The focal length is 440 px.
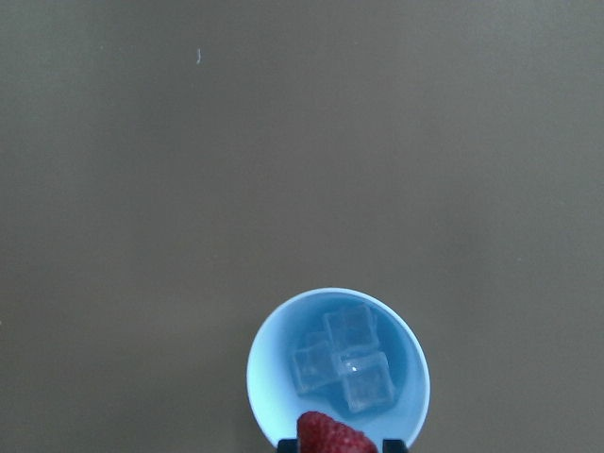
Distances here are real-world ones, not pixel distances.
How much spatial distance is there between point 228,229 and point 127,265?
0.249ft

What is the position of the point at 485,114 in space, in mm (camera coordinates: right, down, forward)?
(111, -67, 265)

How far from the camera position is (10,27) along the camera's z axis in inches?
13.66

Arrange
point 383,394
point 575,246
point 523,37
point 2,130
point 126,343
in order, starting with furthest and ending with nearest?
1. point 2,130
2. point 126,343
3. point 523,37
4. point 575,246
5. point 383,394

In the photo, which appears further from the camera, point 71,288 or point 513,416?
point 71,288

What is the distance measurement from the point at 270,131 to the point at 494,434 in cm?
22.5

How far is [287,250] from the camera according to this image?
0.914 feet

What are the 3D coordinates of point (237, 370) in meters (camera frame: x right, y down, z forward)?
(-0.041, 0.091, 0.275)

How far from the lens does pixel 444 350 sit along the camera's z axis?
25.3 cm

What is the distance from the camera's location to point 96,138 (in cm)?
31.7

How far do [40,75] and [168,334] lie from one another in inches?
8.82

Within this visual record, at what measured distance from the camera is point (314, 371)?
0.782 feet

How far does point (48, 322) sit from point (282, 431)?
0.662ft

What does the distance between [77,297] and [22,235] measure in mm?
67

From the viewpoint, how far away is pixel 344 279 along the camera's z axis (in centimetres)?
26.9

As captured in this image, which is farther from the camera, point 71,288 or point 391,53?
point 71,288

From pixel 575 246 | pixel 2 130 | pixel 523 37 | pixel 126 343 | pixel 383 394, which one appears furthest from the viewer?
pixel 2 130

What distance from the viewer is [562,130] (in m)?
0.256

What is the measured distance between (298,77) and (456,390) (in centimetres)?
21.7

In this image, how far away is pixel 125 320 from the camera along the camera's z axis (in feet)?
0.964

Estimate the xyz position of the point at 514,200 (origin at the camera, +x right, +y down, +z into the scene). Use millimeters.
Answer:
(124, -14, 256)

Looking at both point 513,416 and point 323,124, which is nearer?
point 513,416

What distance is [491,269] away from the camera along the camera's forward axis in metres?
0.253
